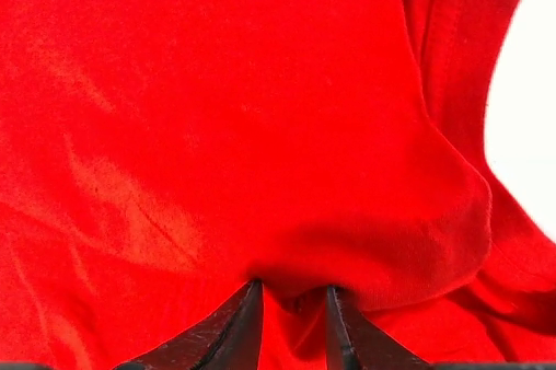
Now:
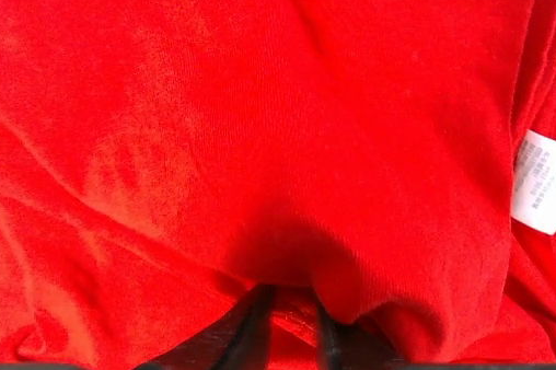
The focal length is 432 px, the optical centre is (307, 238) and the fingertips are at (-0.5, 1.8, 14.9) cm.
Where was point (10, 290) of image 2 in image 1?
[30, 326]
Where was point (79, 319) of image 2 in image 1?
[81, 343]
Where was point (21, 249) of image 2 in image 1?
[33, 291]
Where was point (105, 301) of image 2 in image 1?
[100, 327]
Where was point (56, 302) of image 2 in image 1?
[63, 331]
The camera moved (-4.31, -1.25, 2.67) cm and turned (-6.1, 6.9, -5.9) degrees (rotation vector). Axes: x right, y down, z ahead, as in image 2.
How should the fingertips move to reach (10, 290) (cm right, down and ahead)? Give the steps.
In image 1: (30, 326)
Lens distortion: small
Without the rotation = (30, 326) rotated by (6.1, -6.9, 5.9) degrees = (-52, 251)
Shift in x = -52 − 10 = -62 px
Pixels from centre = -52 − 307 = -359 px
Depth = (focal length × move right − pixels from centre × move ahead) / shift = (432 × (-4.31) − (-359) × 2.67) / (-62) = (-1861.92 − (-958.53)) / (-62) = -903.39 / (-62) = 14.6 cm
Right of the camera = (x − centre x) × depth / focal length = (10 − 307) × 14.6 / 432 = -10.0 cm
Down from the camera = (y − centre y) × depth / focal length = (290 − 238) × 14.6 / 432 = 1.8 cm
From the fingertips = (right, down, depth) − fingertips = (-10.0, 1.8, 14.6) − (-0.5, 1.8, 14.9) = (-9.5, 0.0, -0.3) cm
Between the fingers? no
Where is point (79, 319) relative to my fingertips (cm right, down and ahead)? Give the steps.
In image 1: (81, 343)
Lens distortion: small
Without the rotation = (81, 343) rotated by (6.1, -6.9, 5.9) degrees = (7, 274)
Shift in x = 7 − 79 = -72 px
Pixels from centre = 7 − 307 = -300 px
Depth = (focal length × move right − pixels from centre × move ahead) / shift = (432 × (-4.31) − (-300) × 2.67) / (-72) = (-1861.92 − (-801)) / (-72) = -1060.92 / (-72) = 14.7 cm
Right of the camera = (x − centre x) × depth / focal length = (79 − 307) × 14.7 / 432 = -7.8 cm
Down from the camera = (y − centre y) × depth / focal length = (319 − 238) × 14.7 / 432 = 2.8 cm
From the fingertips = (right, down, depth) − fingertips = (-7.8, 2.8, 14.7) − (-0.5, 1.8, 14.9) = (-7.3, 1.0, -0.2) cm
Between the fingers? no
